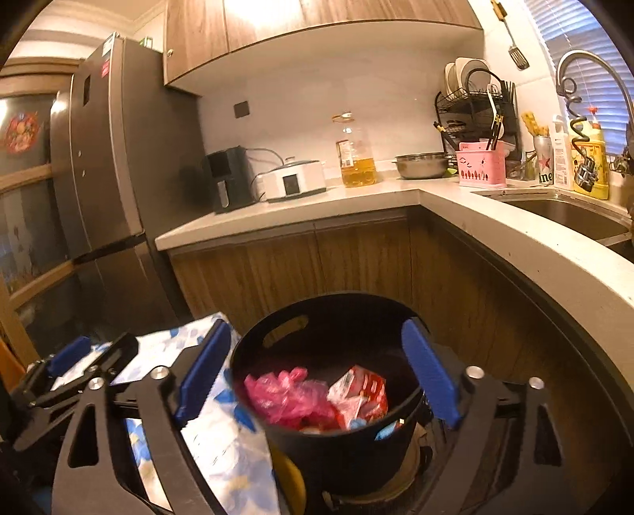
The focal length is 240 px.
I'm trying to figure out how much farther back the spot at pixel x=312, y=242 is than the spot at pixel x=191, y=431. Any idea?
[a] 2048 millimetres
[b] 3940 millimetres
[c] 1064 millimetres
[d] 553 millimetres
[d] 553 millimetres
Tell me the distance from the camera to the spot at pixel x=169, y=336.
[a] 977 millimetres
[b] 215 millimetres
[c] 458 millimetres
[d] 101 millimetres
[c] 458 millimetres
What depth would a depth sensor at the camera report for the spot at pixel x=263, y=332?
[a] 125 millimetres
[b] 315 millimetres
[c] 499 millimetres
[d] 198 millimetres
[b] 315 millimetres
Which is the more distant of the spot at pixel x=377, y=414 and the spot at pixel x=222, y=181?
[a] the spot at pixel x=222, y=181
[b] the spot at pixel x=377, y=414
[a] the spot at pixel x=222, y=181
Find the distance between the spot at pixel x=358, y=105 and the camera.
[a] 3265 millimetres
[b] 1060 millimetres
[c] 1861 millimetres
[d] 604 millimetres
[b] 1060 millimetres
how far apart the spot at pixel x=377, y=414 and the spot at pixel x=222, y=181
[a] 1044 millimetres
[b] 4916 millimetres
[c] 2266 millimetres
[a] 1044 millimetres
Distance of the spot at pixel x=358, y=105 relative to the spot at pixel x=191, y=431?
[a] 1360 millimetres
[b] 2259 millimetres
[a] 1360 millimetres
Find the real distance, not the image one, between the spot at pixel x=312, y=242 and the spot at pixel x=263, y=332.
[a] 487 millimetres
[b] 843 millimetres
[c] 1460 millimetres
[a] 487 millimetres
